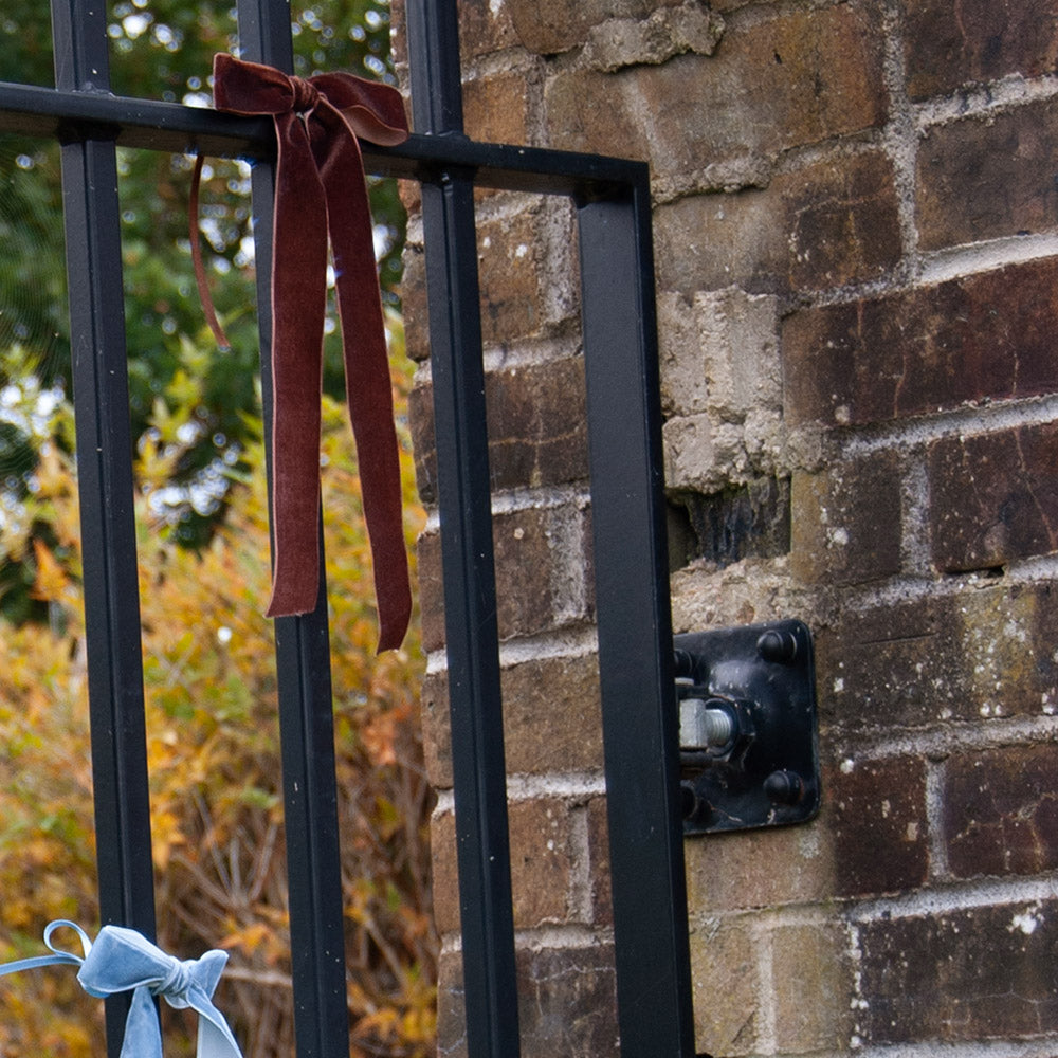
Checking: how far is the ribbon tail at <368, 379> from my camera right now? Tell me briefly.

Estimated at 1.18m.

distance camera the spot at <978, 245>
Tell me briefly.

The depth is 1.29m.

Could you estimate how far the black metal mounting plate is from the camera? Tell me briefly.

1.33m.

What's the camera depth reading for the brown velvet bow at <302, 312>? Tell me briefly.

Its depth is about 1.16m.

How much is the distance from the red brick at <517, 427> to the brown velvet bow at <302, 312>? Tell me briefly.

Close to 0.28m.

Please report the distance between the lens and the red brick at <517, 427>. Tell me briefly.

Around 1.42m.

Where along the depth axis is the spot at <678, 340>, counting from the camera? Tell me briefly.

1.38m from the camera.

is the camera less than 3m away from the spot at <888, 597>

yep

